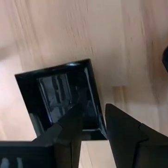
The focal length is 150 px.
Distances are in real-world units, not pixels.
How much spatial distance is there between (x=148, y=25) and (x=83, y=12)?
46 millimetres

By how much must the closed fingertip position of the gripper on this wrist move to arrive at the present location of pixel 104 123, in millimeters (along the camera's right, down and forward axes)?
(9, 13, 18)

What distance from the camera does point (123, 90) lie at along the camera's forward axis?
0.12 m

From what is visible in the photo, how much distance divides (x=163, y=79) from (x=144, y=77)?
0.043 ft

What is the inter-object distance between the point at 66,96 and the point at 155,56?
74 millimetres

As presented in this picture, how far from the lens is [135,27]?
0.10 m

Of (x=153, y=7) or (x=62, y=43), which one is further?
(x=62, y=43)

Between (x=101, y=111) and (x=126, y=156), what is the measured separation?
0.191 feet

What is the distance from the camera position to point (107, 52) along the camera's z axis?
0.376 ft

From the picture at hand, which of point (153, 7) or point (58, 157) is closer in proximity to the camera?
point (58, 157)

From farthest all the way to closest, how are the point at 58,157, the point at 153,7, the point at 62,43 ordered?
the point at 62,43 → the point at 153,7 → the point at 58,157

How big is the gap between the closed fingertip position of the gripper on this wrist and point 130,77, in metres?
0.04

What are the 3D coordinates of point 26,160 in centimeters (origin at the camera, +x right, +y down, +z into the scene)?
(-1.4, 1.8, 3.5)

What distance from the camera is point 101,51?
0.379 ft

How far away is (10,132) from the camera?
0.17 metres

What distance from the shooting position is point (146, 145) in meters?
0.06

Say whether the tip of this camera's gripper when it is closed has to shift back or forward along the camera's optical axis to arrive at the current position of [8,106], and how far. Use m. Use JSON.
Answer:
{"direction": "forward", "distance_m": 0.045}

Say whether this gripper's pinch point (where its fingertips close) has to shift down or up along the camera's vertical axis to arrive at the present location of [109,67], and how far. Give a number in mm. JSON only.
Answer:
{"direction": "up", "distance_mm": 33}

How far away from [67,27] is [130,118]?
0.08 m

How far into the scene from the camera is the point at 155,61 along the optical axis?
0.11 m

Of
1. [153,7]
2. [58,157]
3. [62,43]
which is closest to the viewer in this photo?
[58,157]

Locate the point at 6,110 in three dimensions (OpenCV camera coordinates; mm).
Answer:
(-81, 28, 157)

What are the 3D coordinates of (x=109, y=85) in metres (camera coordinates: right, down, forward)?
(0.020, 0.001, 0.122)

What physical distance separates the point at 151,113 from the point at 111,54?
0.06m

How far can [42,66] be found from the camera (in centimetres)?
13.1

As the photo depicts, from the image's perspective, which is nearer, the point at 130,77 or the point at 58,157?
the point at 58,157

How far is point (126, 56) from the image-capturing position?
0.368 feet
